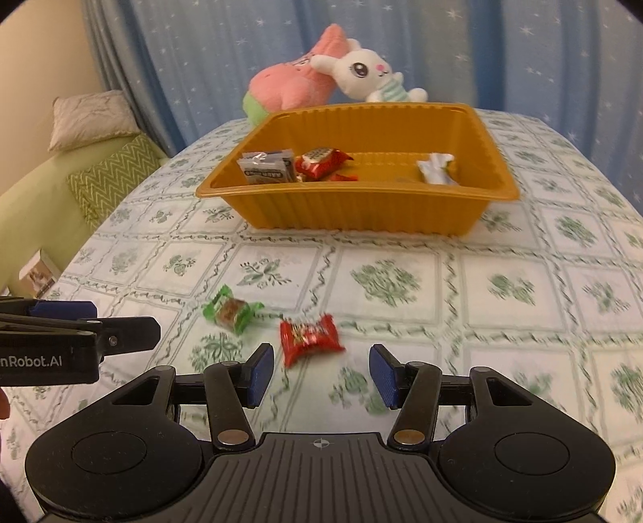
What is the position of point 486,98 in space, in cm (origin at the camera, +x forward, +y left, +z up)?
(55.4, -40.2, 43.9)

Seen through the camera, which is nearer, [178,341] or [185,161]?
[178,341]

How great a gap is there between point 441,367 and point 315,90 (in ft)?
1.44

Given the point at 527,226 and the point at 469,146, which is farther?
the point at 469,146

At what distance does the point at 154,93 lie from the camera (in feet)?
3.32

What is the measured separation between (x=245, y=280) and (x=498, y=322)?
0.660 ft

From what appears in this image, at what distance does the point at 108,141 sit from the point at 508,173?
1.42 meters

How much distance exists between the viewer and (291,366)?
0.19 m

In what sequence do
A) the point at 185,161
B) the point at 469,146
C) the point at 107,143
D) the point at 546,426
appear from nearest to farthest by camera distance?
the point at 546,426
the point at 469,146
the point at 185,161
the point at 107,143

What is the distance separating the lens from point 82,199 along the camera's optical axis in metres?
0.92

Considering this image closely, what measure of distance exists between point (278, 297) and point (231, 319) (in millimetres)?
43

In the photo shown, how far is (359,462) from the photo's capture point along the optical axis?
0.05 meters

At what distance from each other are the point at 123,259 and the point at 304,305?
0.25 m

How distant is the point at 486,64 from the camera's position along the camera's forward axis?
0.50m

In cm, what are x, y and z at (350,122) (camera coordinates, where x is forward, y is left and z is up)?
(35.5, -3.8, 20.4)

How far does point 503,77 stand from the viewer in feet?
1.65

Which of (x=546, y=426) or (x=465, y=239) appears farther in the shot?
(x=465, y=239)

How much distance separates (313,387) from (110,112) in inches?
57.14

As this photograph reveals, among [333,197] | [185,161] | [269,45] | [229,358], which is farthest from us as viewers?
[269,45]

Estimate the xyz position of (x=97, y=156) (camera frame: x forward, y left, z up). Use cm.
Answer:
(92.8, 94.1, 51.3)

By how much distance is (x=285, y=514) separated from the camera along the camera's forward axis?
0.04 metres

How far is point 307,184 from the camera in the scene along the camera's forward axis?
0.22m

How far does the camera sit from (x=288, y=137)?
0.38 metres
